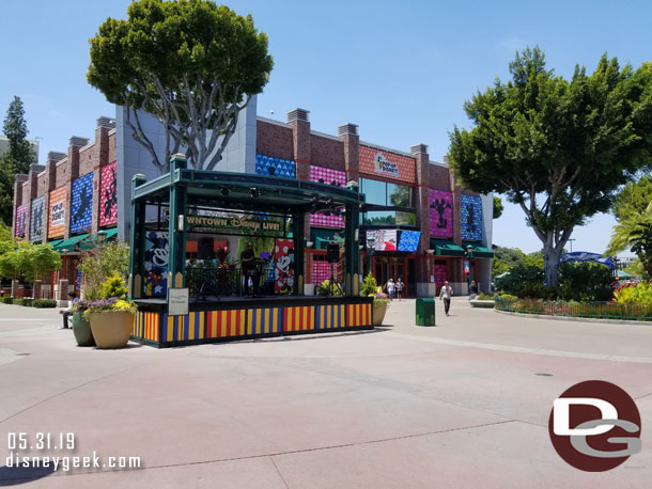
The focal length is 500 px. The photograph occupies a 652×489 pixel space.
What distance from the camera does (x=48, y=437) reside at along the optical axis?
16.6 ft

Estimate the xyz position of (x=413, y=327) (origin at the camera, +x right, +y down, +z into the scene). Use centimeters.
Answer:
(308, 292, 1748)

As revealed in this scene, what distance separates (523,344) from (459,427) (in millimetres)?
8186

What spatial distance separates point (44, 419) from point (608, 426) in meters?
6.38

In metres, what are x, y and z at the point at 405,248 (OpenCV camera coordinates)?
(6.35, 0.30, 39.50)

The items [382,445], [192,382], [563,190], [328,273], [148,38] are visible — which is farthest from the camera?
[328,273]

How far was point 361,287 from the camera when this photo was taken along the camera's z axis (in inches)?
699

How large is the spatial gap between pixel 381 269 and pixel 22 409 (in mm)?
36657

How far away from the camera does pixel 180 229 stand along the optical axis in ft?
41.8

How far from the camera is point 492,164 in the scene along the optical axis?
79.3ft

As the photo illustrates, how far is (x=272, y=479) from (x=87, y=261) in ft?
66.2

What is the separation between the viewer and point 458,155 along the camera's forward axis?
25219 millimetres

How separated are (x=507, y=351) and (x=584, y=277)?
15863 mm

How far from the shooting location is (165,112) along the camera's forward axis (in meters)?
22.2

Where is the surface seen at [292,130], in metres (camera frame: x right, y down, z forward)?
(-2.38, -8.05, 35.03)

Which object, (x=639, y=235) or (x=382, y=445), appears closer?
(x=382, y=445)

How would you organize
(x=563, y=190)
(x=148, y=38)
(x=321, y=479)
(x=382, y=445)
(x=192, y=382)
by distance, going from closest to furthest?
(x=321, y=479) → (x=382, y=445) → (x=192, y=382) → (x=148, y=38) → (x=563, y=190)

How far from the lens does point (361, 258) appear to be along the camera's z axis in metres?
39.7

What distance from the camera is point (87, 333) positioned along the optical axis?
12.8 metres

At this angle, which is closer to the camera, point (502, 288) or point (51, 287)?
point (502, 288)

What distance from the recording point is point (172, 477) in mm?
4047

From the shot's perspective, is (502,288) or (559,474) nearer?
(559,474)

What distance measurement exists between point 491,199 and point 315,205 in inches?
1420
